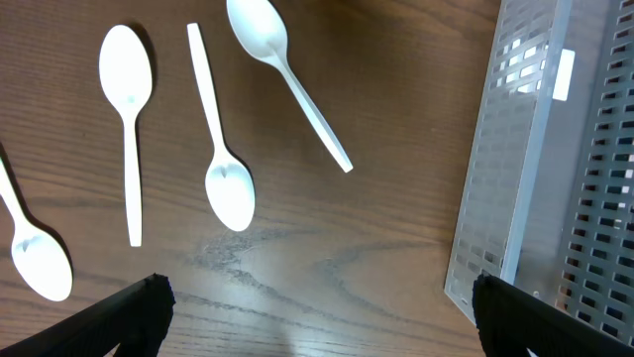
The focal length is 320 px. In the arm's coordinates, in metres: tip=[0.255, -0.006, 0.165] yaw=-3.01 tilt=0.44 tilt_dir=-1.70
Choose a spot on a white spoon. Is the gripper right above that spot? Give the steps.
White spoon: pixel (228, 178)
Going straight down, the gripper lands at: (293, 212)
Offset right in the image: about -0.053 m
Offset up in the image: about 0.027 m
Image right, in the arm's axes = (cos(yaw), sin(yaw)) = (cos(-3.01), sin(-3.01)) = (-0.991, -0.131)
Image up, in the arm's axes = (-sin(yaw), cos(yaw)) = (0.131, -0.991)
Move = offset right * image right + offset up * image up = -0.053 * (-0.991, -0.131) + 0.027 * (0.131, -0.991) = (0.056, -0.020) m
Target = tip + move = (0.255, -0.006) + (0.056, -0.020) = (0.311, -0.026) m
Distance to move = sqrt(0.056^2 + (-0.020)^2) = 0.059 m
Lined up (within 0.02 m)? 0.059 >= 0.02, so no
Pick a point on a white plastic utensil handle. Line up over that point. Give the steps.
White plastic utensil handle: pixel (131, 157)
Going straight down, the gripper lands at: (293, 212)
Offset right in the image: about -0.128 m
Offset up in the image: about 0.044 m
Image right, in the arm's axes = (cos(yaw), sin(yaw)) = (cos(-3.01), sin(-3.01)) = (-0.991, -0.131)
Image up, in the arm's axes = (-sin(yaw), cos(yaw)) = (0.131, -0.991)
Move = offset right * image right + offset up * image up = -0.128 * (-0.991, -0.131) + 0.044 * (0.131, -0.991) = (0.133, -0.027) m
Target = tip + move = (0.255, -0.006) + (0.133, -0.027) = (0.388, -0.033) m
Distance to move = sqrt(0.133^2 + (-0.027)^2) = 0.136 m
Lined up already (within 0.02 m)? 0.136 >= 0.02, so no
